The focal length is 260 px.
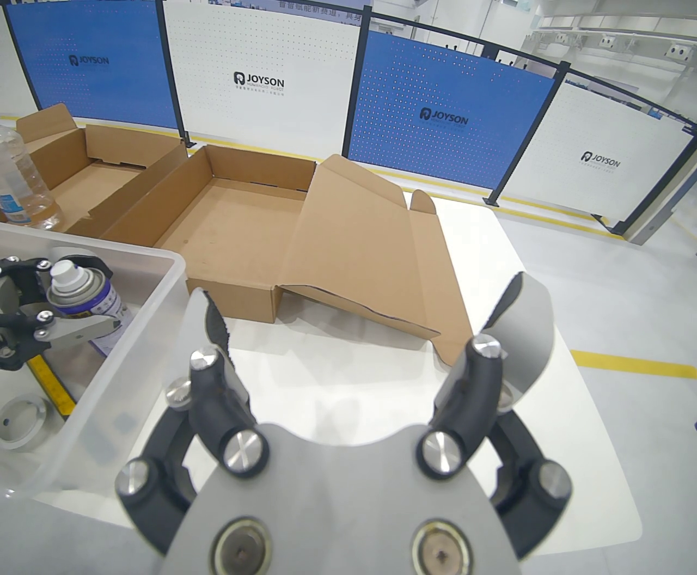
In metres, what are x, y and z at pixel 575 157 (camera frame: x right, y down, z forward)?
(1.964, -1.035, 2.118)

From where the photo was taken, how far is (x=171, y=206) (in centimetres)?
40.2

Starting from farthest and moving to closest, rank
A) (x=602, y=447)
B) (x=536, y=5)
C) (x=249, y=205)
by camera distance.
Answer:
(x=536, y=5), (x=249, y=205), (x=602, y=447)

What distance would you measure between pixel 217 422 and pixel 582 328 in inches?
81.11

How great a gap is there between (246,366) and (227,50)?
252.0 cm

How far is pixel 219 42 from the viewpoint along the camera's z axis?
5.948 feet

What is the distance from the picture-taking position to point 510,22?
224.3cm

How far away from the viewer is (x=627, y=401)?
3.940 feet

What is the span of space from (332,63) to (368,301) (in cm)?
225.5

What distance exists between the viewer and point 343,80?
194.5cm

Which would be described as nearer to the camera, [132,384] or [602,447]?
[132,384]

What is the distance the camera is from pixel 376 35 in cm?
173.0

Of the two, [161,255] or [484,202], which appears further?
[484,202]

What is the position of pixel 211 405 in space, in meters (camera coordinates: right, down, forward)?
(-0.037, 0.035, 0.068)

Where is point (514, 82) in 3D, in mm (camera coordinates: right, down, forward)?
(1237, -1442, 1821)

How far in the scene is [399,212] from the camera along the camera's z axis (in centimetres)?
51.0

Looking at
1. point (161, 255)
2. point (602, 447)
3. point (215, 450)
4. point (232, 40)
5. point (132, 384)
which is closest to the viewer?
point (215, 450)

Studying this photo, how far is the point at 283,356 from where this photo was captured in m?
0.294

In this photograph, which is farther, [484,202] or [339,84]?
[484,202]

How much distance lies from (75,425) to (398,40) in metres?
2.428

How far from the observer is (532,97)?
1.869 meters

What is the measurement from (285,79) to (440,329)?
93.15 inches

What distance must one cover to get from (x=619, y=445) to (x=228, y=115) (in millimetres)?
3308
